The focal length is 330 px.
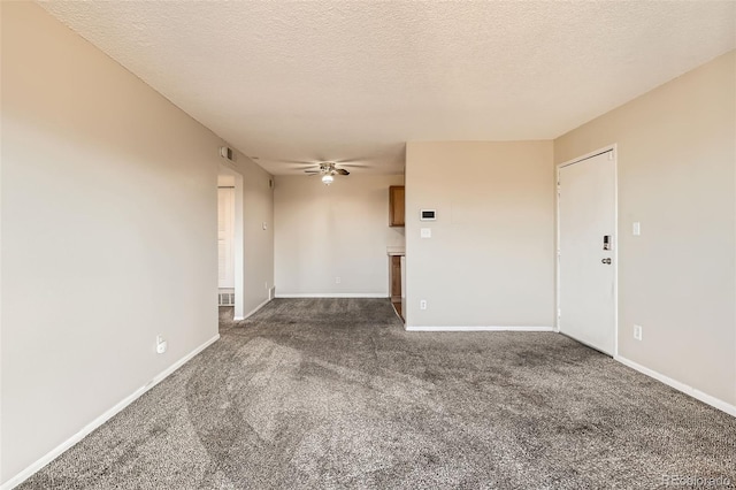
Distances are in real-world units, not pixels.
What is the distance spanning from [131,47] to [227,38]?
2.17ft

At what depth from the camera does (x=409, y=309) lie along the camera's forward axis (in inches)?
167

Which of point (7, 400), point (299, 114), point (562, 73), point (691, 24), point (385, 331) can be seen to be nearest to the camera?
point (7, 400)

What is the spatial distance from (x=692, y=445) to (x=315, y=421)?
84.9 inches

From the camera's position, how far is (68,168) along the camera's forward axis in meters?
1.89

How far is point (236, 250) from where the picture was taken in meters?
4.84

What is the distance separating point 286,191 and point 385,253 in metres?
2.35

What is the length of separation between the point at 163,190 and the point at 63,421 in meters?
1.73

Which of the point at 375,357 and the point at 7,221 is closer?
the point at 7,221

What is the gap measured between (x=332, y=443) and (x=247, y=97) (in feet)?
8.83

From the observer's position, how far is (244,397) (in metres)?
2.43

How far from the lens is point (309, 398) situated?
2.42 meters

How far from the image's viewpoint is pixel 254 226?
5.39 m

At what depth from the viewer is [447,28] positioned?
1.91 meters

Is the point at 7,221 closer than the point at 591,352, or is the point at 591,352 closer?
the point at 7,221

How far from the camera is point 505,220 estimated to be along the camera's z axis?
13.9 ft

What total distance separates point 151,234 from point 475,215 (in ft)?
11.5

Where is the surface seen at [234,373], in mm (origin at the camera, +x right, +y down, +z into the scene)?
(-1163, 1113, 2883)

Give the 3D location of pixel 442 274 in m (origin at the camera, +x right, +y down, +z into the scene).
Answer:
(0.95, 0.38, 4.25)

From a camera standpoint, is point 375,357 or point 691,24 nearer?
point 691,24

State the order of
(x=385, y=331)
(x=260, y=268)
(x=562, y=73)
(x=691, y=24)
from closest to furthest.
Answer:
(x=691, y=24)
(x=562, y=73)
(x=385, y=331)
(x=260, y=268)

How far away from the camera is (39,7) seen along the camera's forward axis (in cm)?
172

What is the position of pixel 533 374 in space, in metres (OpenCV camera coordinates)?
(1.41, 1.11, 2.84)
